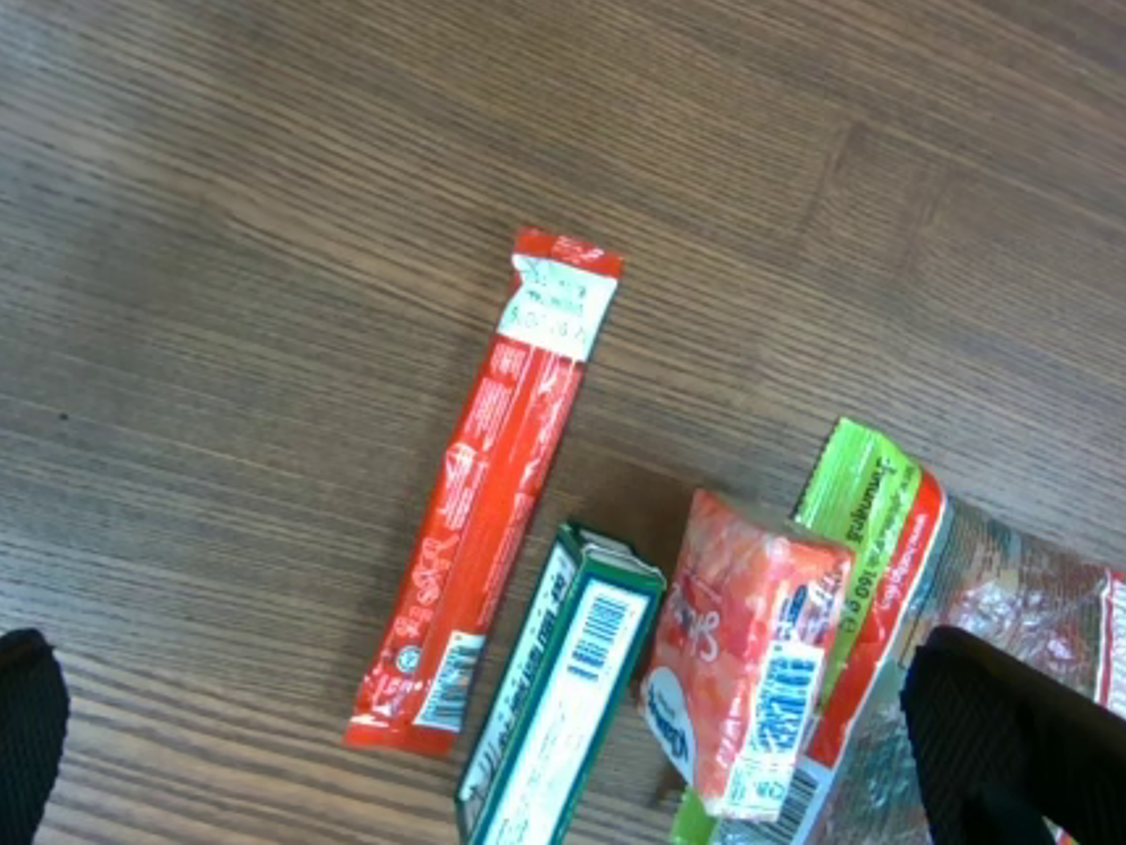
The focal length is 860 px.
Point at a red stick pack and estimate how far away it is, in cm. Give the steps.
Pixel: (416, 686)
Opposite edges: (397, 746), (575, 238)
Apparent span = √((575 − 397)² + (746 − 238)²) = 538 px
Real span ≈ 15.4 cm
Depth = focal length × real span / apparent span = 860 × 15.4 / 538 = 24.6 cm
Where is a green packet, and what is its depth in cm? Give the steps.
Pixel: (589, 620)
Opposite edges: (504, 676), (609, 718)
Apparent span = √((609 − 504)² + (718 − 676)²) = 113 px
Real span ≈ 3.2 cm
Depth = focal length × real span / apparent span = 860 × 3.2 / 113 = 24.4 cm
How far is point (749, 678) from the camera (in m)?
0.213
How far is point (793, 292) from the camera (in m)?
0.259
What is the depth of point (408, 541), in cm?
24.6
